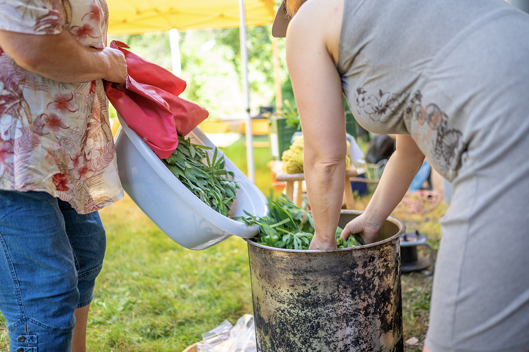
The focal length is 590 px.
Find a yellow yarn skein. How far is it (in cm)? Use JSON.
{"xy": [298, 157], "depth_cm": 226.8}
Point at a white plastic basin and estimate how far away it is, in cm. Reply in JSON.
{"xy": [180, 198], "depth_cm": 146.4}
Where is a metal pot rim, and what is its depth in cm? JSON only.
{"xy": [358, 248], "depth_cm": 142.9}
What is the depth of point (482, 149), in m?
1.10
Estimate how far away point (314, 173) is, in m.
1.31
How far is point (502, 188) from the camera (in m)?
1.09
